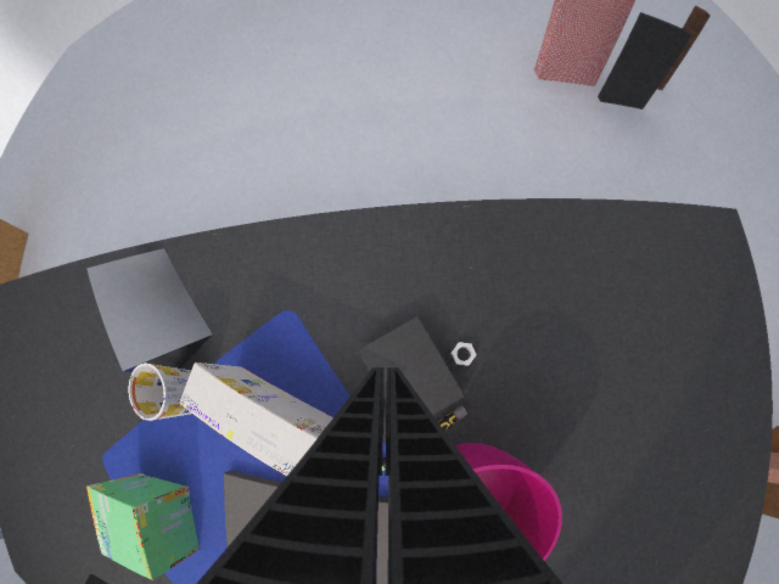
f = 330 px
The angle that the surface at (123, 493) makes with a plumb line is 0 deg.
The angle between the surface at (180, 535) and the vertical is 0 deg.
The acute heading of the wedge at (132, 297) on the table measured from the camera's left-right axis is 47 deg.
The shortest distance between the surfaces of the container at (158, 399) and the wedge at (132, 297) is 5 mm.
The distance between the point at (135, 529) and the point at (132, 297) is 200 mm.
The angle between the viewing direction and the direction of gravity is 15 deg.
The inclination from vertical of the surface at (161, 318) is 42 deg.
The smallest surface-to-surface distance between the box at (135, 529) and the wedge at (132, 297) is 106 mm.
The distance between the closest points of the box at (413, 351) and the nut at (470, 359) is 8 mm.
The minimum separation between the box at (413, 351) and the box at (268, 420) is 24 mm.
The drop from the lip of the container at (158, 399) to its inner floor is 59 mm.
